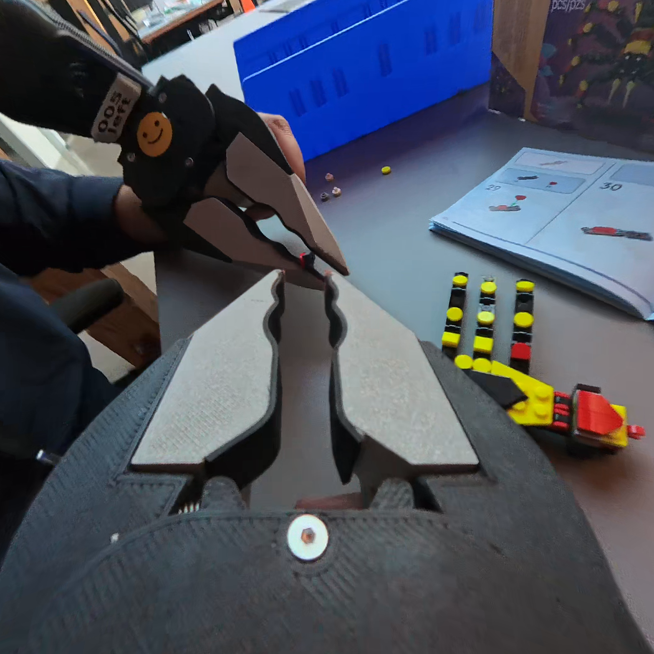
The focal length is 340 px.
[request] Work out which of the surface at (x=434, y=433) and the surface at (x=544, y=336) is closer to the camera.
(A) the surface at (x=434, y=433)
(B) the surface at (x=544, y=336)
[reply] (A)
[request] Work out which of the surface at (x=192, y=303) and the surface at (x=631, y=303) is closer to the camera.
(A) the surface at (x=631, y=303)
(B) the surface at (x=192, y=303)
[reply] (A)
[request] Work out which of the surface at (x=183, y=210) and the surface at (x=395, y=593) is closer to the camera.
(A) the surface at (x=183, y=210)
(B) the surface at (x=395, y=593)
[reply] (B)
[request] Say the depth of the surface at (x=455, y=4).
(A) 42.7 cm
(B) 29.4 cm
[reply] (B)
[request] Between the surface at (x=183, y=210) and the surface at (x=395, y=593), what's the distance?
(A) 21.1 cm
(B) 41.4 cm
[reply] (A)
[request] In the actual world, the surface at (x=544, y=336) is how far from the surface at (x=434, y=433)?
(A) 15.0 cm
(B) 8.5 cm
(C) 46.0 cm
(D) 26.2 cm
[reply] (A)
